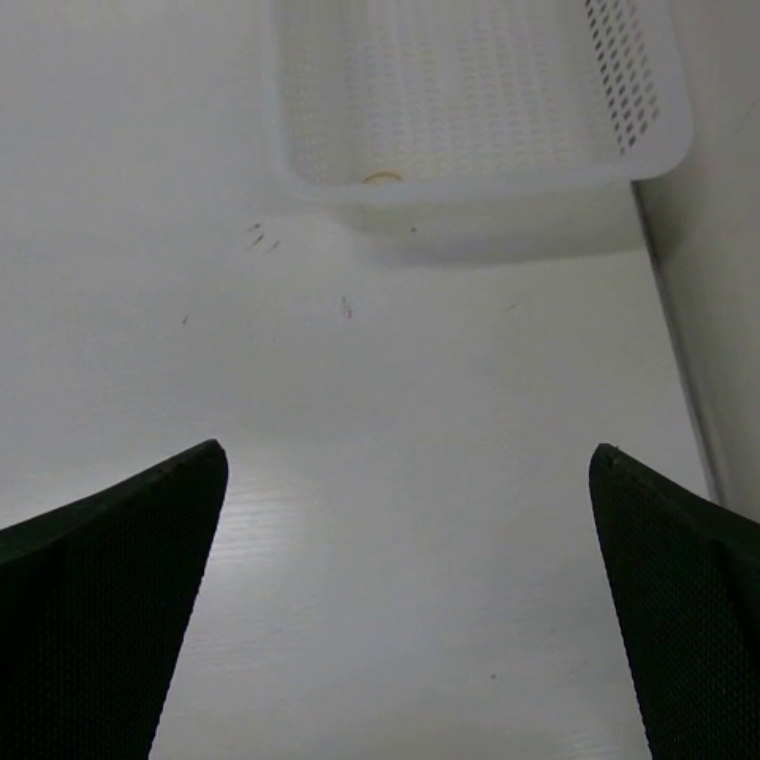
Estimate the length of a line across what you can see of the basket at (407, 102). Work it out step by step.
Physical size ≈ 26.0 cm
Edge pixels: (269, 102), (687, 102)
Size in pixels = 687 - 269 = 418 px
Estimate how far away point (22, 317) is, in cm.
44.9
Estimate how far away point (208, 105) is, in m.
0.499
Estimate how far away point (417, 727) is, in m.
0.383
